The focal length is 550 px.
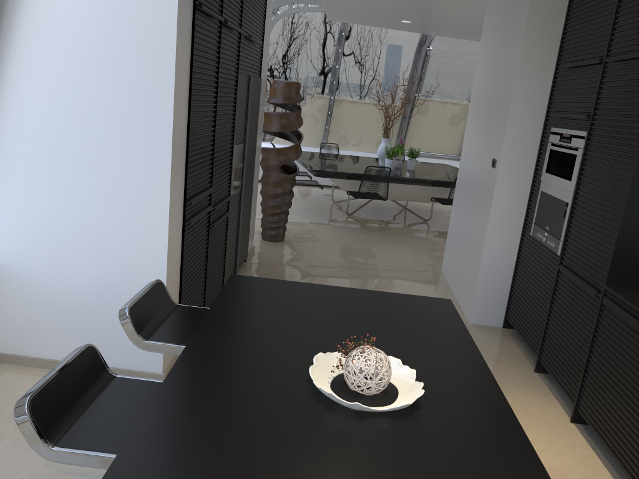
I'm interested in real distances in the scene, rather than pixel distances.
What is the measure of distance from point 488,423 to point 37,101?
103 inches

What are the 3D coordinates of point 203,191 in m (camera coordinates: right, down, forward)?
(-0.75, -0.31, 3.59)

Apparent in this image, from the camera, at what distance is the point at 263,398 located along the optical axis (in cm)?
152

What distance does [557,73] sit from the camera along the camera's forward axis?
161 inches

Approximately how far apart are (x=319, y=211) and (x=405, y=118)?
11.8 ft

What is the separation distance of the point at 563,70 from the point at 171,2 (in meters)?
2.76

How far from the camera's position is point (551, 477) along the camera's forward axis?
2.72 metres

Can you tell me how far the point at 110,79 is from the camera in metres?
2.79

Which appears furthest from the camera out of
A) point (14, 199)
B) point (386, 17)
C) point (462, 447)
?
point (386, 17)

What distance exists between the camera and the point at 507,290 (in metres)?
4.54

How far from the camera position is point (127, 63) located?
2768mm

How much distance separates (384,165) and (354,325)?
6846mm

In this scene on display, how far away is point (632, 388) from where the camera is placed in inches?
105

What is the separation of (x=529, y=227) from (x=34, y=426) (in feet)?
12.3

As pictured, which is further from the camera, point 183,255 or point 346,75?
point 346,75

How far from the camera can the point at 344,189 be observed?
805 centimetres

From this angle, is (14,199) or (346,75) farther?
(346,75)

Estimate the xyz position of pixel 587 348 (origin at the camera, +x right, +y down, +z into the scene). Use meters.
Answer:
(1.53, 0.63, 3.16)

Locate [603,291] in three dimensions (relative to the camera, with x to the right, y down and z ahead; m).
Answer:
(1.56, 0.29, 3.04)

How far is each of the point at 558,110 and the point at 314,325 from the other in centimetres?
286

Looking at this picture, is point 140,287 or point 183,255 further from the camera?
point 183,255

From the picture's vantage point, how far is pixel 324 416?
1473 mm

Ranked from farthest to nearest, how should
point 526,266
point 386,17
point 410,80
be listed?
point 410,80, point 386,17, point 526,266
